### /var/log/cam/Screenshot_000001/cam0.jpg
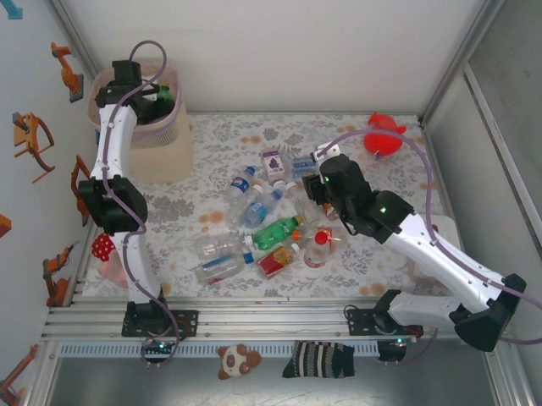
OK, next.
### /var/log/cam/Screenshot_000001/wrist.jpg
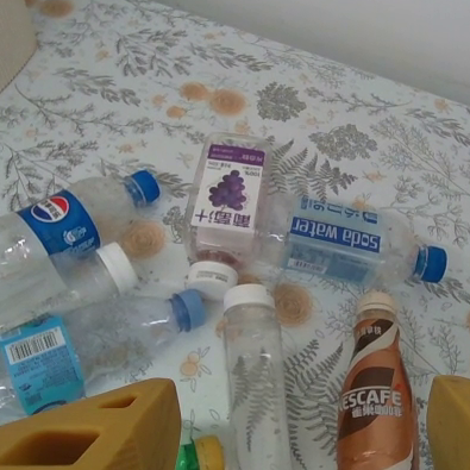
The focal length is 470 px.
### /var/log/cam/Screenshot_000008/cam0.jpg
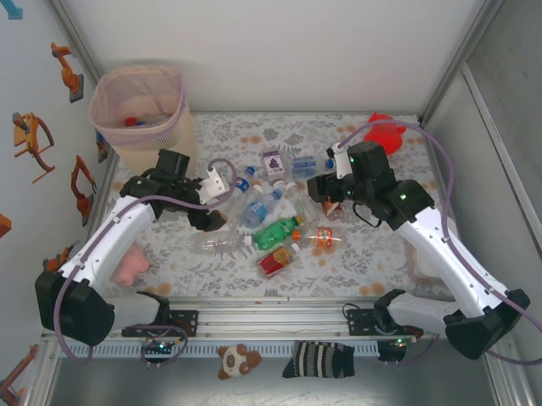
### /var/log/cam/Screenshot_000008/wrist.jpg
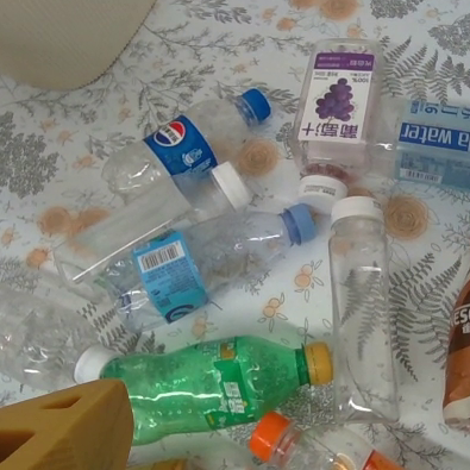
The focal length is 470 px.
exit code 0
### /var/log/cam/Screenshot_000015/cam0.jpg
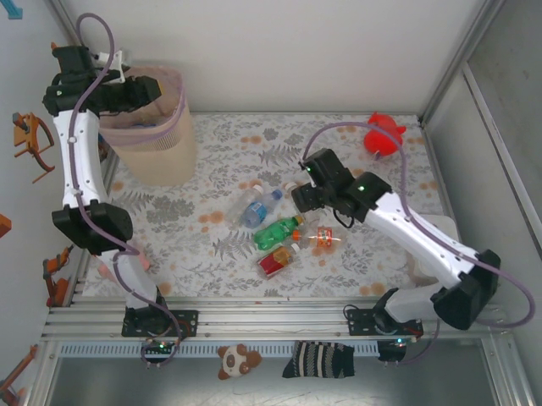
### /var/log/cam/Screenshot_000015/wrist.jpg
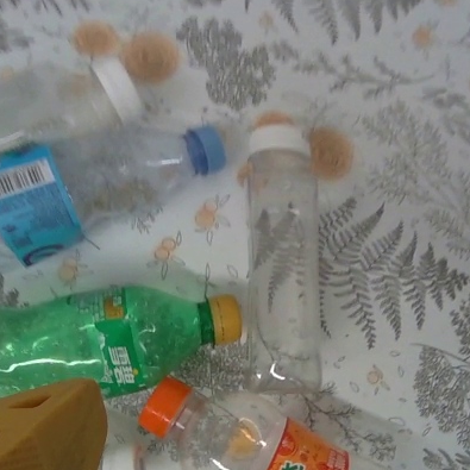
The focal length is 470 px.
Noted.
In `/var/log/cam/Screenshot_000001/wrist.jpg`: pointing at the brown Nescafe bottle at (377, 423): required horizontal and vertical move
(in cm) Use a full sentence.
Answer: Lining the jaws up with the brown Nescafe bottle at (377, 423) requires a translation of 5.0 centimeters right and 18.0 centimeters down.
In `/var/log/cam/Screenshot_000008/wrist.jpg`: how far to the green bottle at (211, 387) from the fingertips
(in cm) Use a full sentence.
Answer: The Euclidean distance from the gripper fingertips to the green bottle at (211, 387) is 23.7 centimeters.
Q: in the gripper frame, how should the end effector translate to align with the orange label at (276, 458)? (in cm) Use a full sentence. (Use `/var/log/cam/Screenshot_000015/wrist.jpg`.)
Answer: For the TCP to aim directly at the orange label at (276, 458), the required in-plane correction is 1.3 centimeters left and 14.0 centimeters down.
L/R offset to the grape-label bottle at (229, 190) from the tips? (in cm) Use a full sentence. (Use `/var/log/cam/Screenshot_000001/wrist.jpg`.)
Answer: The TCP must translate sideways to align with the grape-label bottle at (229, 190), by 6.5 centimeters left.
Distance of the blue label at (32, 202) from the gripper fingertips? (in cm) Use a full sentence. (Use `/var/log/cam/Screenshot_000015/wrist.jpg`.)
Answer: Measured at the fingertips, my distance to the blue label at (32, 202) is 20.8 centimeters.
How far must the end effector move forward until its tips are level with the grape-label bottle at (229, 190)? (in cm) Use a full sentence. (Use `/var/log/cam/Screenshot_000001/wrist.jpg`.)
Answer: The grape-label bottle at (229, 190) lies ahead of the gripper tips, along the gripper axis, by 32.1 centimeters.
